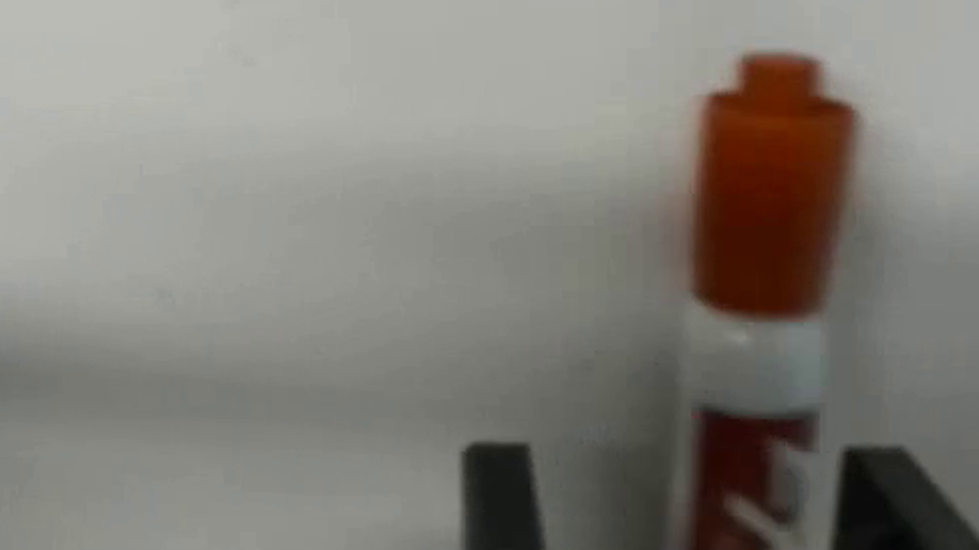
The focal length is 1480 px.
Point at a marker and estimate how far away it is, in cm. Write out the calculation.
Position in the image: (772, 162)
Endpoints: (674, 447), (813, 462)
Apparent span = √((813 - 674)² + (462 - 447)²) = 140 px
Physical span ≈ 1.7 cm
Depth = focal length · physical span / apparent span = 1480 · 1.7 / 140 = 18.0 cm
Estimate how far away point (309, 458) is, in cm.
19.4
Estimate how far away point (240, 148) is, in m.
0.179
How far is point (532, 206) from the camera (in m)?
0.184
